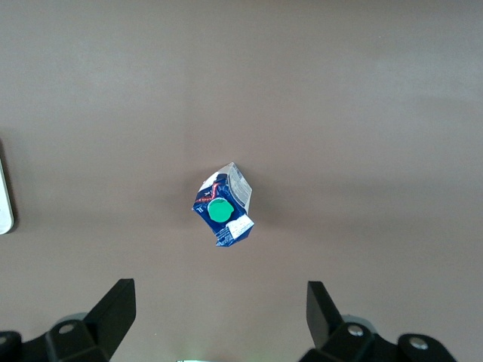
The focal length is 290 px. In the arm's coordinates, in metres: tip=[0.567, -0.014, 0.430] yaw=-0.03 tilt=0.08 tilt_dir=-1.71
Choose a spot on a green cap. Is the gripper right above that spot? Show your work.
Green cap: at (220, 209)
Where the gripper would land: (237, 173)
Offset right in the picture ≈ -0.019 m
Offset up in the picture ≈ -0.022 m
Picture right, in the arm's axes = (cos(yaw), sin(yaw)) = (cos(-0.03), sin(-0.03)) = (1.000, -0.030)
Picture up, in the arm's axes = (-sin(yaw), cos(yaw)) = (0.030, 1.000)
Move = offset right × picture right + offset up × picture up = -0.019 × (1.000, -0.030) + (-0.022) × (0.030, 1.000) = (-0.020, -0.021) m
New position = tip + move = (0.567, -0.014) + (-0.020, -0.021) = (0.547, -0.035) m
Distance to move = √((-0.020)² + (-0.021)²) = 0.029 m
Lined up (within 0.02 m)? 0.029 ≥ 0.02, so no
